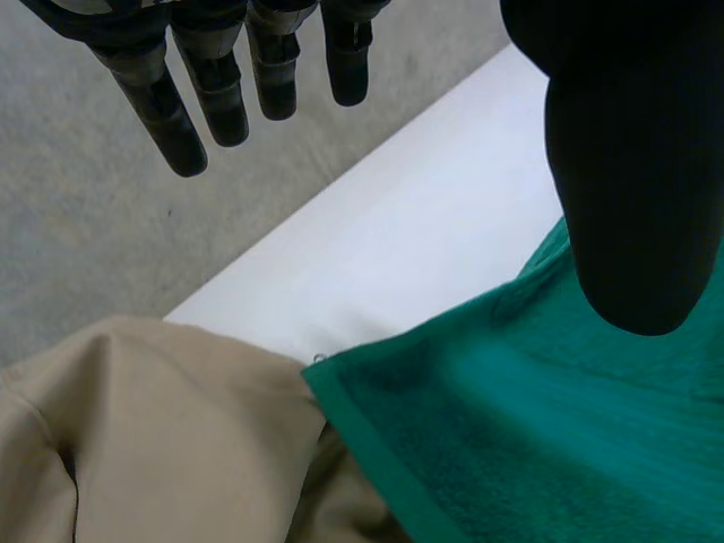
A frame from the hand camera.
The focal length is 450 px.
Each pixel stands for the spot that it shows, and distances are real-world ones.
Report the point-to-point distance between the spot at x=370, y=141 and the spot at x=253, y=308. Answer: About 35.4 cm.
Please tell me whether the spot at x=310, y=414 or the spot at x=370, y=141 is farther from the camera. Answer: That would be the spot at x=370, y=141.
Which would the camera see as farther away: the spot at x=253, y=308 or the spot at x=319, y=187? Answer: The spot at x=319, y=187 is the farther one.
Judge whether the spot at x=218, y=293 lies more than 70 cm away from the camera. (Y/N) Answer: N
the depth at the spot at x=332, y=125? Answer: 64.1 cm, roughly.
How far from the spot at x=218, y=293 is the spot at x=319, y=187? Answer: Somewhere around 21.9 cm.
